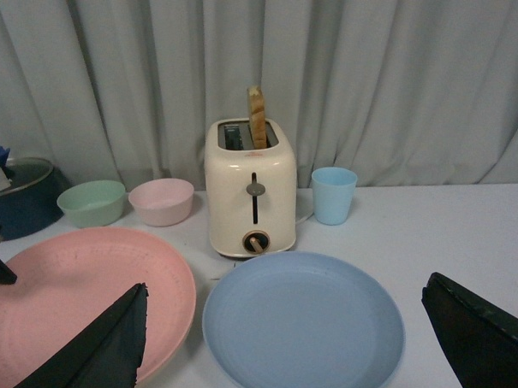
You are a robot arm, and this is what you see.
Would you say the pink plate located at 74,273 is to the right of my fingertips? no
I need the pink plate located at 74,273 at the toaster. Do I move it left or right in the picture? right
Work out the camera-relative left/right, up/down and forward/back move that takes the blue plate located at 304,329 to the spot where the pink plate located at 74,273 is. left: 30.2 cm / up: 5.3 cm / forward: 6.3 cm
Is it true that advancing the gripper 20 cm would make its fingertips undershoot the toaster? yes
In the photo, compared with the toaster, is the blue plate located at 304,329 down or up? down
